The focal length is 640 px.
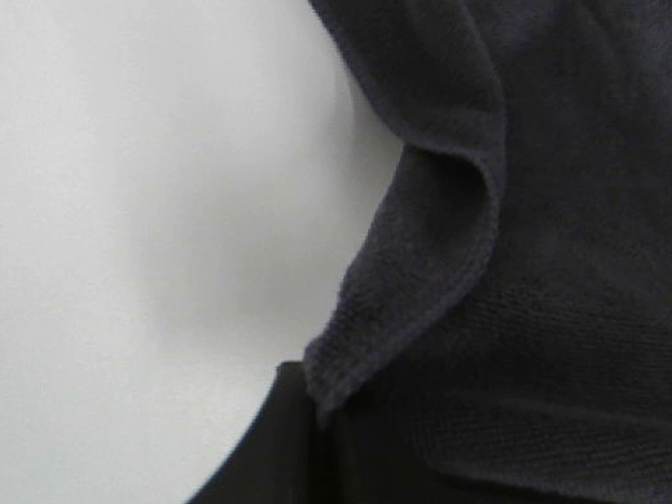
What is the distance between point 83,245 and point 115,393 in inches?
2.19

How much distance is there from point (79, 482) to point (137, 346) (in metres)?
0.05

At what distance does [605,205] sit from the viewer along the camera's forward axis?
7.86 inches

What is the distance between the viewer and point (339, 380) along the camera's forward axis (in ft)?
0.35

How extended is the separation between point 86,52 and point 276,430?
19.5cm

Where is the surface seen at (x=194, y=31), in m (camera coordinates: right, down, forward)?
(-0.053, -0.083, 0.237)

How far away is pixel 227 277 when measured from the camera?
237 millimetres

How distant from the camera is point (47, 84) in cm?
23.5

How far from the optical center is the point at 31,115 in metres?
0.23

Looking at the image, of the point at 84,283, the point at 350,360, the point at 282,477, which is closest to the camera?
the point at 282,477

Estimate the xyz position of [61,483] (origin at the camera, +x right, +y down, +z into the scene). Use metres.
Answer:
(-0.100, 0.084, 0.233)

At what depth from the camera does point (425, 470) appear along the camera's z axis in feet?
0.27

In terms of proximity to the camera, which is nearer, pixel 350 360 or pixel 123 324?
pixel 350 360

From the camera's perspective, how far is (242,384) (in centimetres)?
23.7

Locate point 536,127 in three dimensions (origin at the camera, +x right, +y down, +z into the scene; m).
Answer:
(0.063, -0.039, 0.203)

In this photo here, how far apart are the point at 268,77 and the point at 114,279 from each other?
95 mm

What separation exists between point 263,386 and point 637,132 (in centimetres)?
15.2

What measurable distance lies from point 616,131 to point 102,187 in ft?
0.58

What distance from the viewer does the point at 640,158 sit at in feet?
0.66

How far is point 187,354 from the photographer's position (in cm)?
23.6

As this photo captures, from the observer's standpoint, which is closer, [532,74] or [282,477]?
[282,477]

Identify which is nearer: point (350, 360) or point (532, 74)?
point (350, 360)

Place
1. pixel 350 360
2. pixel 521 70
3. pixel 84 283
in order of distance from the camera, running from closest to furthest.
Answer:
pixel 350 360, pixel 521 70, pixel 84 283
